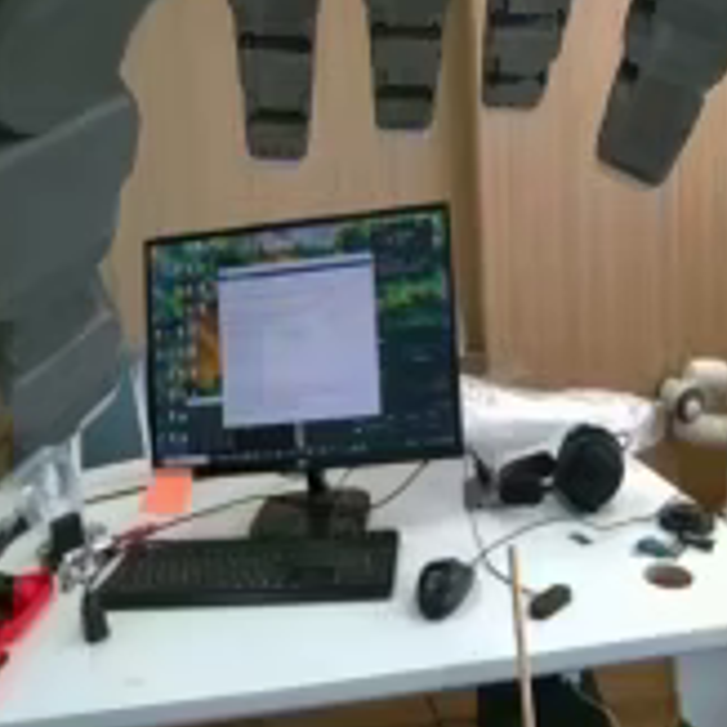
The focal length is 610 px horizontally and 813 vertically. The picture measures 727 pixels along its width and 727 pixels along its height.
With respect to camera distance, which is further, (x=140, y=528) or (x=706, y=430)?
(x=706, y=430)

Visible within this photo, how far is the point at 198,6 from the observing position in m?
2.689

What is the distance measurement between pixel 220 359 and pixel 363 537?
34.5 centimetres

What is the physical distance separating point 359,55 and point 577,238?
115.2 centimetres

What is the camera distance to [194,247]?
1.086m

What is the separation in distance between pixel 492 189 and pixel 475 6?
27.22 inches

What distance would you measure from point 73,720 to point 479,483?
71.5 centimetres

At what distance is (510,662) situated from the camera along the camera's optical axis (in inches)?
27.63

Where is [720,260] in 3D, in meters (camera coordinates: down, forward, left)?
(-0.353, 2.728, -1.629)

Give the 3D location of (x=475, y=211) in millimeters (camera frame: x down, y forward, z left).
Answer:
(-510, 2698, -496)

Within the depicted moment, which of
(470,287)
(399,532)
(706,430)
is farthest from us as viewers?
(470,287)

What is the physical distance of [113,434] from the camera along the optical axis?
7.904 ft

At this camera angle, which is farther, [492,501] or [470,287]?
[470,287]

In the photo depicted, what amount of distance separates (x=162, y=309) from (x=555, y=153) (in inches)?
78.19

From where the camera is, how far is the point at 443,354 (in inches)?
40.46

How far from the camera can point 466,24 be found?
8.983 ft

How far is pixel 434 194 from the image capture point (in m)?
2.800

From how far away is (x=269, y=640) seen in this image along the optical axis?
78.1cm

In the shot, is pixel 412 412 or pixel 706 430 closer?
pixel 412 412

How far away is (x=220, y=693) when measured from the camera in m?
0.701

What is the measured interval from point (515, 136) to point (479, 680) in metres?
2.171

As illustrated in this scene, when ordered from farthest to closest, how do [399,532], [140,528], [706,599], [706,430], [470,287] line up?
[470,287] → [706,430] → [140,528] → [399,532] → [706,599]

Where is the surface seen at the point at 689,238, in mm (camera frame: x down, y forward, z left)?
(-424, 2695, -1467)
